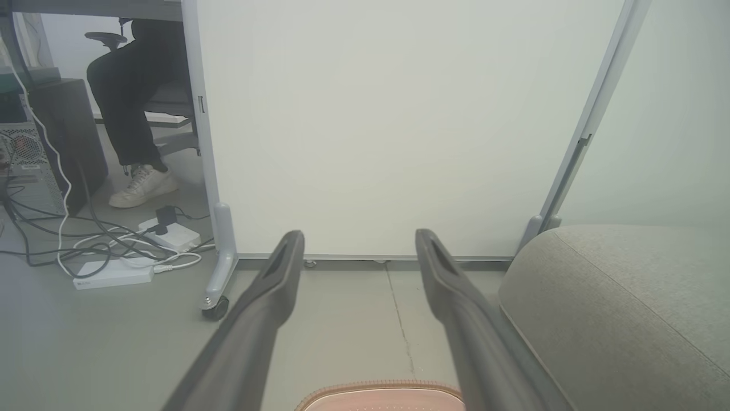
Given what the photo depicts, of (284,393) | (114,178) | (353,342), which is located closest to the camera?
(284,393)

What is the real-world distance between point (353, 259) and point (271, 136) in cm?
45.4

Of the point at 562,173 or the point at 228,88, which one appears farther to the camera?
the point at 562,173

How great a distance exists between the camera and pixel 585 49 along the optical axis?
68.5 centimetres

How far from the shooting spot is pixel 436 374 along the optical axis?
2.056 ft

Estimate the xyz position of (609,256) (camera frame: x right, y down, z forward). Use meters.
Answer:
(0.443, 0.104, 0.489)

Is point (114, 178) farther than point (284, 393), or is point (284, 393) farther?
point (114, 178)

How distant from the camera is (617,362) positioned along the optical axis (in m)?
0.40

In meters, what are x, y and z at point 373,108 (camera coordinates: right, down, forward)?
(0.025, -0.220, 0.684)

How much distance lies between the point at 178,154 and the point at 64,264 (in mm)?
1136

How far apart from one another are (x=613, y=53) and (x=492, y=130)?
37.4 centimetres

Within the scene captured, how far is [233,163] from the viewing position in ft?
2.30

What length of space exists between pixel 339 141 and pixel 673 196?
1.22m

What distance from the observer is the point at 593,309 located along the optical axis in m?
0.45

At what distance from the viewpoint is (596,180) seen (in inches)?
34.82

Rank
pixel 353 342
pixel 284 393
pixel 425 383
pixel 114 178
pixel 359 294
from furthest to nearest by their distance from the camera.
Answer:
1. pixel 114 178
2. pixel 359 294
3. pixel 353 342
4. pixel 284 393
5. pixel 425 383

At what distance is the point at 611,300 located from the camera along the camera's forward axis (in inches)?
17.09

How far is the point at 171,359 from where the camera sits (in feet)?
1.98

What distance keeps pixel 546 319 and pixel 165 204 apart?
147.6 cm

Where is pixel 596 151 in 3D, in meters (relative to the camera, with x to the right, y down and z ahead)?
(0.712, -0.144, 0.834)

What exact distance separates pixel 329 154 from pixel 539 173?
63.1cm

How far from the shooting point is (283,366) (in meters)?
0.61

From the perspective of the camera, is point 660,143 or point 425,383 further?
point 660,143
